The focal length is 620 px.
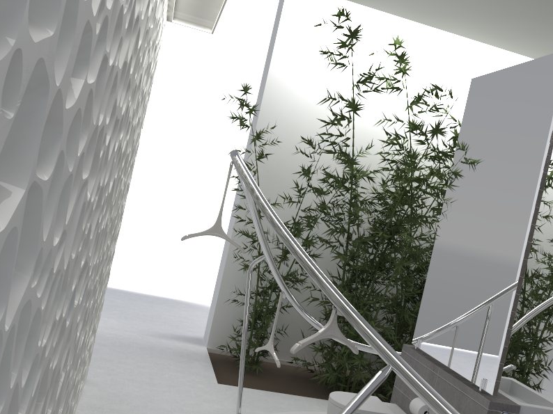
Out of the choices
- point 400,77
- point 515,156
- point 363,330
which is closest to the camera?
point 363,330

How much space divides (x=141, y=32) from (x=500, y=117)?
2.39 m

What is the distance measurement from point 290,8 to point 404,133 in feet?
6.62

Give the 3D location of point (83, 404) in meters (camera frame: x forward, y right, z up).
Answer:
(4.70, -1.46, -1.49)

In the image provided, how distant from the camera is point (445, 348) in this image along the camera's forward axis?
3.98m

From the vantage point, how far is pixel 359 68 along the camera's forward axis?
24.2 ft

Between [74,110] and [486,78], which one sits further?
[486,78]

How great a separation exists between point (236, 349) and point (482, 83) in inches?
151

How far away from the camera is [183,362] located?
6358mm

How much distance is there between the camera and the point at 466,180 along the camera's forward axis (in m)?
4.20

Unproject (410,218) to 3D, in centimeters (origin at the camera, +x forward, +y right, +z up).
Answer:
(687, 150, -13)

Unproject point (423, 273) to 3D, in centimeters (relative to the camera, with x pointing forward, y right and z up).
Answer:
(726, 175, -79)

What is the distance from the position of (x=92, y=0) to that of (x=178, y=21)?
169 inches

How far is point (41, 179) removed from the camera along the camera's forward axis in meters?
1.01

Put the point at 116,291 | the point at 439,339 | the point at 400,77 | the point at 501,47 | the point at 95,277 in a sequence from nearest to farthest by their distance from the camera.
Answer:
the point at 95,277, the point at 439,339, the point at 501,47, the point at 400,77, the point at 116,291

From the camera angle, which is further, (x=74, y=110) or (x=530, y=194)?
(x=530, y=194)

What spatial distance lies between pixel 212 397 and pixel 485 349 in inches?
109

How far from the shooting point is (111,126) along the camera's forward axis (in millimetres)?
2174

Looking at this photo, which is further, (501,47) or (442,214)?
(501,47)

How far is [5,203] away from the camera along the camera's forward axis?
33.9 inches

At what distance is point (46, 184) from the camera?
1.07m

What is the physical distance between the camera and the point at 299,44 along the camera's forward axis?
23.7 feet

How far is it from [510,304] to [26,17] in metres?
3.22
